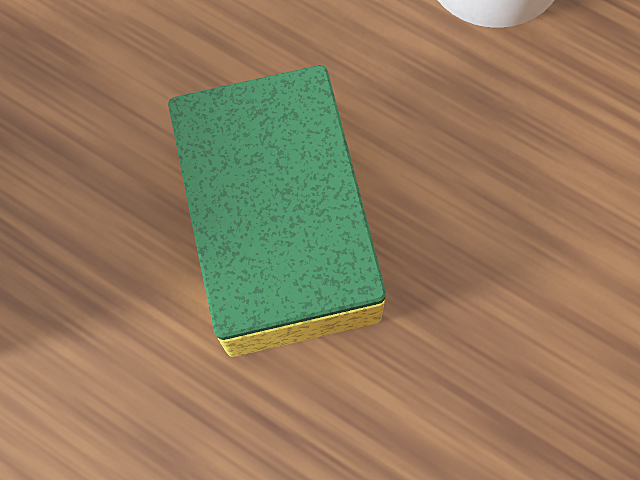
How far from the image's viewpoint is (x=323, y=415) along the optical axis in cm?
33.9

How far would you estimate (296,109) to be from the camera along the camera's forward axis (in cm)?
33.5

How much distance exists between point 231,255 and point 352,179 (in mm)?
50

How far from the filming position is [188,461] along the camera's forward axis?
1.099 ft

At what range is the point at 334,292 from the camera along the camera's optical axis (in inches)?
12.37

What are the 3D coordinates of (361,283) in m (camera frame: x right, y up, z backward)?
(0.014, -0.015, -0.315)

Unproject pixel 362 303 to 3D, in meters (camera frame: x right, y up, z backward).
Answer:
(0.014, -0.021, -0.313)

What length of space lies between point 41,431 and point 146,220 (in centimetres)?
8.8

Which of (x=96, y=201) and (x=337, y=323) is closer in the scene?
(x=337, y=323)

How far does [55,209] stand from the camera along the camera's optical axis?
36.6 centimetres

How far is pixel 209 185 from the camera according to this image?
1.073ft

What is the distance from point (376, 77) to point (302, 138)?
64 mm

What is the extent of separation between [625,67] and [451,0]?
76 millimetres

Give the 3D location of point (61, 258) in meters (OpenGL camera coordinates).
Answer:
(-0.100, -0.007, -0.360)

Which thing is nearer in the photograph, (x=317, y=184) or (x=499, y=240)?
(x=317, y=184)

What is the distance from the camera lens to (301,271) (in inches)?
12.47

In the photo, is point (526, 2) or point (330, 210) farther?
point (526, 2)

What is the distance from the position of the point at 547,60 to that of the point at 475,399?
14.2cm

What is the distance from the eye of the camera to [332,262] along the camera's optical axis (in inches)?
12.50

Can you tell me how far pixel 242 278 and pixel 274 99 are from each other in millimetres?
68

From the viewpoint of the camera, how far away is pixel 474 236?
358 mm
